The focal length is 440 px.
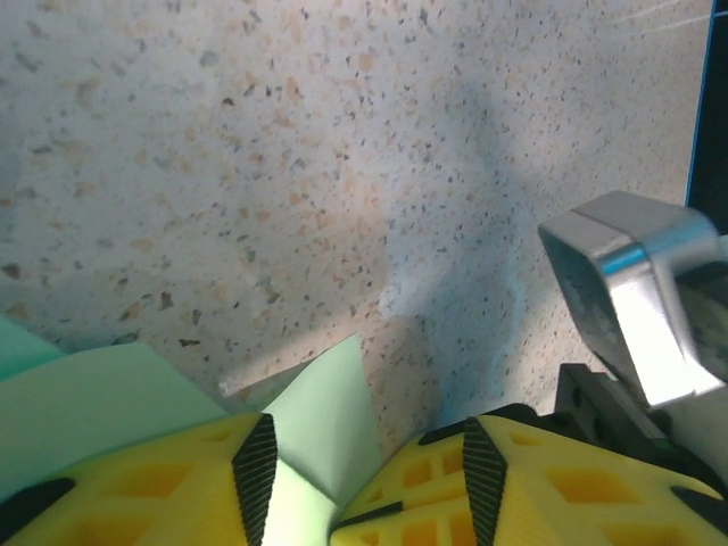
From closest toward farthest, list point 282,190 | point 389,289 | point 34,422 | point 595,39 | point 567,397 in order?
point 34,422 < point 282,190 < point 389,289 < point 567,397 < point 595,39

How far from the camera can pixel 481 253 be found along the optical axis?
0.164 metres

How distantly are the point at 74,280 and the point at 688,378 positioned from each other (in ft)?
0.394

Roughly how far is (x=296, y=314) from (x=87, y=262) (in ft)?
0.153

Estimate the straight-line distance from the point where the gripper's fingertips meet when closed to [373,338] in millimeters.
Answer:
39

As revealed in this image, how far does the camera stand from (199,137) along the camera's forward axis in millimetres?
84

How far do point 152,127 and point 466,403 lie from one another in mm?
146

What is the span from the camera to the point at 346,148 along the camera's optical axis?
0.361ft

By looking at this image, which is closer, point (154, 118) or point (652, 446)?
point (154, 118)

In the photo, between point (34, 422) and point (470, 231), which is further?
point (470, 231)

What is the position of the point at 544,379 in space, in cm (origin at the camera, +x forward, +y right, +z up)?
(22.8, 9.3, -5.5)

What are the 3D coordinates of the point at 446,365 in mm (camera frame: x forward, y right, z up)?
(159, 30, -33)

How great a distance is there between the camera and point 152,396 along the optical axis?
0.078 metres

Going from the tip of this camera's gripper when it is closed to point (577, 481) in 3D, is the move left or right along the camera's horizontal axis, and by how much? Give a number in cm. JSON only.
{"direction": "right", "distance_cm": 3.1}

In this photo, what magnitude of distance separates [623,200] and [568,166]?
0.110 meters

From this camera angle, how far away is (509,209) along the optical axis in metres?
0.174

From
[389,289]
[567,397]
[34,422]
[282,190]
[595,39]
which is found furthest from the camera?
[595,39]

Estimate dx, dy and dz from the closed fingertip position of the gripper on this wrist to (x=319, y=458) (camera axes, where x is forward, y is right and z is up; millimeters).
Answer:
(27, -14, -17)

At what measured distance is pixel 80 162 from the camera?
0.071 metres

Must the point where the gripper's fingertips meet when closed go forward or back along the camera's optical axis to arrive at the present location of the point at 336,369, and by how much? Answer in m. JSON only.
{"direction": "forward", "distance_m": 0.027}

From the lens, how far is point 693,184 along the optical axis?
47.0cm

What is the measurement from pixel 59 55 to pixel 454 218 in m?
0.113

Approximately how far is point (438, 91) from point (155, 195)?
0.089 meters

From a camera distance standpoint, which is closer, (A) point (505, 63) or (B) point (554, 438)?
(B) point (554, 438)

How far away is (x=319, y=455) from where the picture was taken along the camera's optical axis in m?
0.120

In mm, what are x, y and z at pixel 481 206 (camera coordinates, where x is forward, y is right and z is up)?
(159, 42, 24)

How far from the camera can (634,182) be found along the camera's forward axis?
288mm
